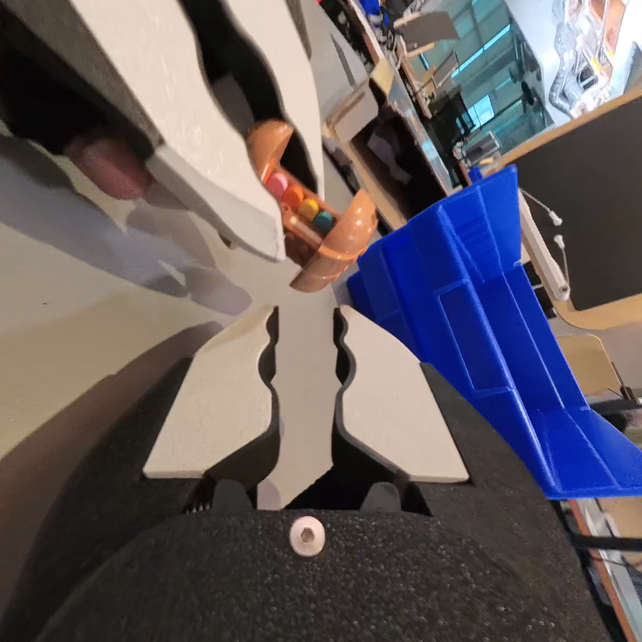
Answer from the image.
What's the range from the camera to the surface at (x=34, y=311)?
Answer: ~105 millimeters
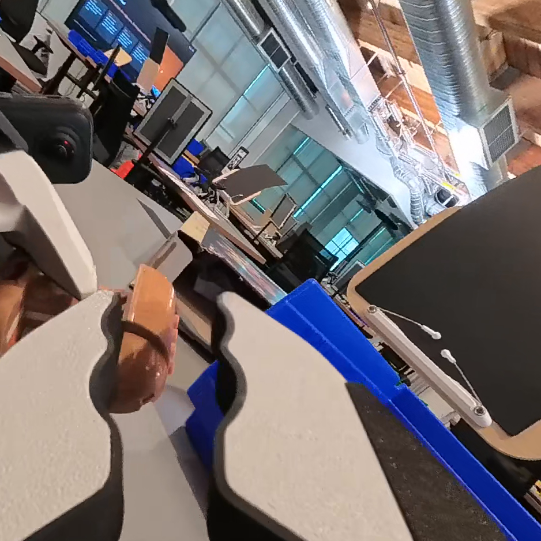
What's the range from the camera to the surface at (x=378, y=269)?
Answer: ~779 millimeters
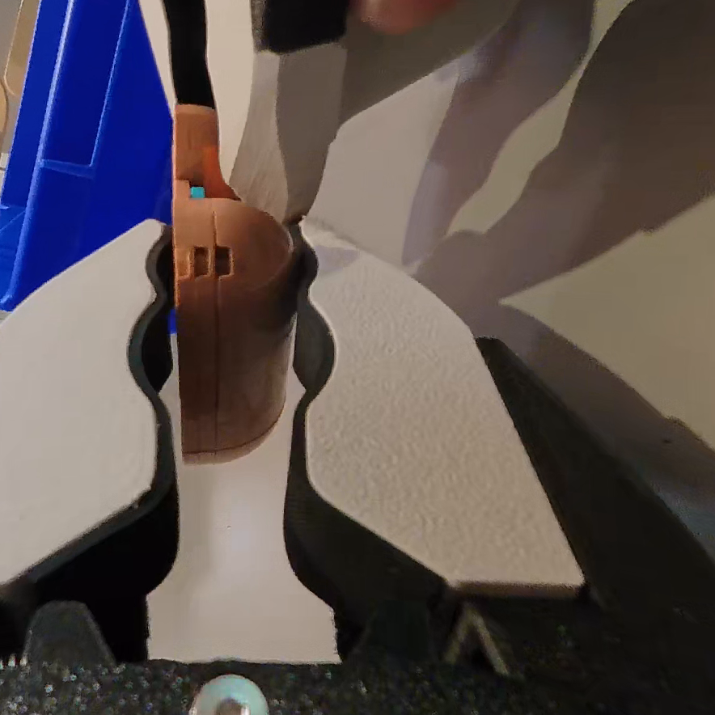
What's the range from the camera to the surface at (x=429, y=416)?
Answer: ~86 millimeters
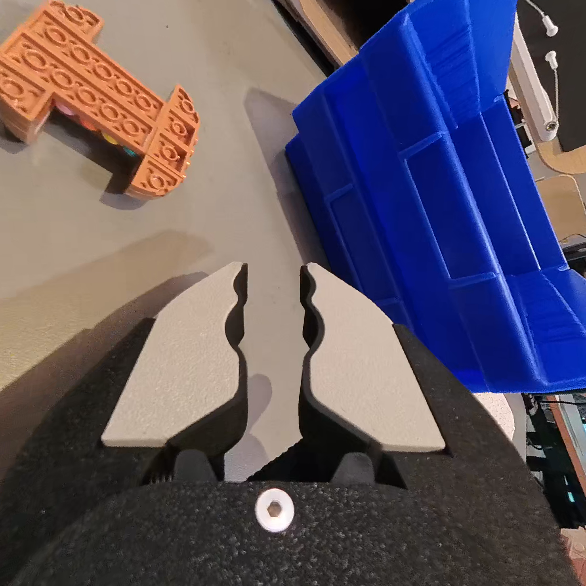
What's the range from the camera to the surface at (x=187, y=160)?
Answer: ~136 millimeters
